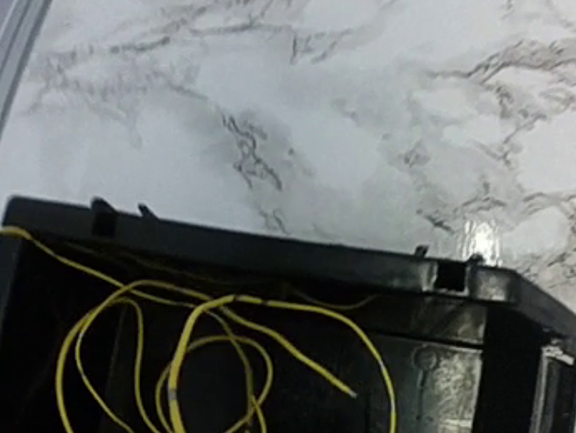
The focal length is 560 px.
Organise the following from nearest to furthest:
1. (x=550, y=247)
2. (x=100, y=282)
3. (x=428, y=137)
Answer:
(x=100, y=282) → (x=550, y=247) → (x=428, y=137)

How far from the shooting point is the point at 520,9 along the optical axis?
24.5 cm

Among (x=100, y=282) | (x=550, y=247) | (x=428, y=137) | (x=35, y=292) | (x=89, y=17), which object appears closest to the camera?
(x=35, y=292)

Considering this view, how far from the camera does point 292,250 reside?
0.136 m

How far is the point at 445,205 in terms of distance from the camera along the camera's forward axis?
0.218 metres

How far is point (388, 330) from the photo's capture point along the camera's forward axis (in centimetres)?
19.8

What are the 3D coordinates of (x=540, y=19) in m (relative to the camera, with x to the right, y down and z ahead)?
(0.118, -0.098, 0.242)

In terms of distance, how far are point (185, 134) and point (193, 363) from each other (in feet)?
0.320

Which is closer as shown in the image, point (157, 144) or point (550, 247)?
point (550, 247)

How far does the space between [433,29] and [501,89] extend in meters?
0.043

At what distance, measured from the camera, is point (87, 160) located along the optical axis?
0.797 feet

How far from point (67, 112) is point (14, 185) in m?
0.042

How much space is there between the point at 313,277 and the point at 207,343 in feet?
0.286

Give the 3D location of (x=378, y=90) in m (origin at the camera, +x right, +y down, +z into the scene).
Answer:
(0.038, -0.055, 0.237)

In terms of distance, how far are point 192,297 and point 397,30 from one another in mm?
149

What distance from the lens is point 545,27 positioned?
9.45 inches

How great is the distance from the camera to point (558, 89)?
22.9 cm

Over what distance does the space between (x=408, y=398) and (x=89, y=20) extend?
0.236m

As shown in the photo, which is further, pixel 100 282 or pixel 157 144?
pixel 157 144

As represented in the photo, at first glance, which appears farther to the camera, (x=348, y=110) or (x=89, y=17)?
(x=89, y=17)

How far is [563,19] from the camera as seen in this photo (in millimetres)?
241

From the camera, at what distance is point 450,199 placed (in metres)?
0.218

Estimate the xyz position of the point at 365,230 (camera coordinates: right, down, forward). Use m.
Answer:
(0.030, 0.005, 0.218)
